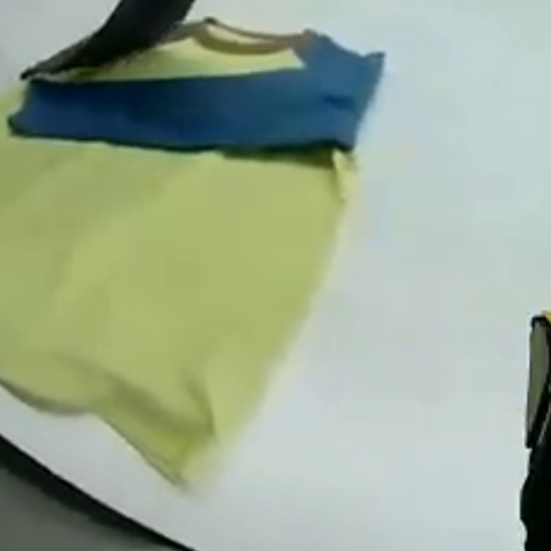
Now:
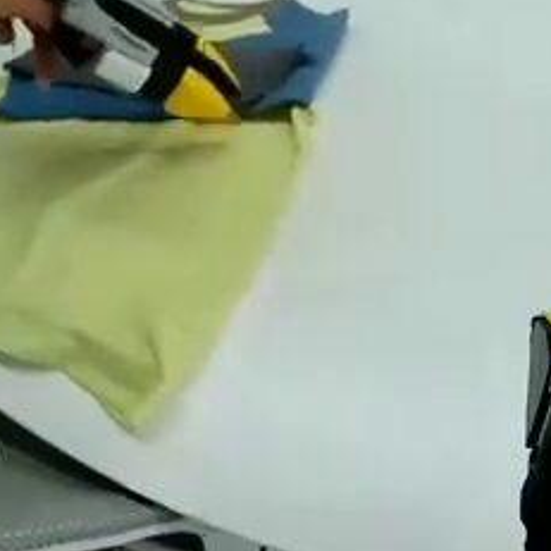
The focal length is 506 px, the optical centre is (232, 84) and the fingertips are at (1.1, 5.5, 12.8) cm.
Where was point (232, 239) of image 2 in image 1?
[276, 286]
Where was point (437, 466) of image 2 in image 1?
[480, 515]
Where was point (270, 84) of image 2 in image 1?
[307, 123]
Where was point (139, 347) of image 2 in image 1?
[185, 397]
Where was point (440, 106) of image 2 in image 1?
[477, 158]
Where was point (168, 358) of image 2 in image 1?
[217, 412]
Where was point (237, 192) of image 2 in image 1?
[278, 235]
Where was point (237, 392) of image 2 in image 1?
[284, 442]
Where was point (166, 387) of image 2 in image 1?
[217, 442]
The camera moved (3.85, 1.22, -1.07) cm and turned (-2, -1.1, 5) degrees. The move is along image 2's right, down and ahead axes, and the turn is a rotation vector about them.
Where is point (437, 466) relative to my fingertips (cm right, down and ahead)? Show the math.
Same point in image 1: (480, 515)
Lens distortion: too large to triangulate
Estimated depth ~ 14.4 cm
Right of the camera ~ 8.1 cm
Down from the camera ~ 15.0 cm
Offset = (right, down, depth) - fingertips = (8.1, 15.0, 14.4) - (1.1, 5.5, 12.8) = (7.0, 9.5, 1.6) cm
Would closing now pinch that exact spot? no
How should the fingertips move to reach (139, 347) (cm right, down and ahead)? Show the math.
Same point in image 1: (185, 397)
Lens distortion: too large to triangulate
Estimated depth ~ 21.4 cm
Right of the camera ~ -4.4 cm
Down from the camera ~ 12.5 cm
Offset = (right, down, depth) - fingertips = (-4.4, 12.5, 21.4) - (1.1, 5.5, 12.8) = (-5.5, 7.0, 8.6) cm
Would closing now pinch that exact spot? no
